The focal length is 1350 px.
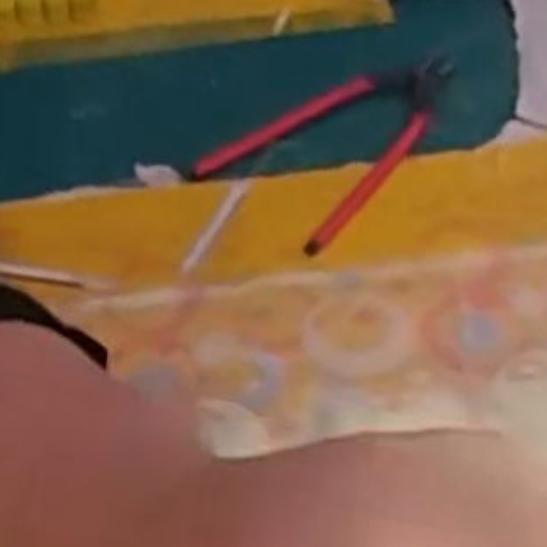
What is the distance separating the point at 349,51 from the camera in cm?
58.0

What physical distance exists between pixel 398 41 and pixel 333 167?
85 mm

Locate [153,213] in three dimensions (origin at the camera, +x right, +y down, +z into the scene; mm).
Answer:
(-45, -23, 503)

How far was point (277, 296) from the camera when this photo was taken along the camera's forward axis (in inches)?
18.90

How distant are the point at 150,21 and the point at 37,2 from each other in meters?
0.05

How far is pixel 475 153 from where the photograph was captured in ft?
1.73

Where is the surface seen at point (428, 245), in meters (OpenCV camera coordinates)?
(0.057, -0.011, 0.500)

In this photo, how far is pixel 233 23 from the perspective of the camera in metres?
0.60

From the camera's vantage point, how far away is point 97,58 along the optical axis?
0.58 metres

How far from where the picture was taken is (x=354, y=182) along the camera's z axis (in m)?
0.52

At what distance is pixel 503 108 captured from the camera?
0.55m

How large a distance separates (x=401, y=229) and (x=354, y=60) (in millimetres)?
106

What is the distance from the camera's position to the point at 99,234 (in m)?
0.49

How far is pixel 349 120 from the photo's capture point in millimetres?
546

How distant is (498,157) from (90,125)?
167mm

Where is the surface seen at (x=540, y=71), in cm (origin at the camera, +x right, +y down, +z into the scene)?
(11.6, -8.8, 58.5)

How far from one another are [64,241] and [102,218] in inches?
0.74

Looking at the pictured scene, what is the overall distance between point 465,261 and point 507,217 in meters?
0.03
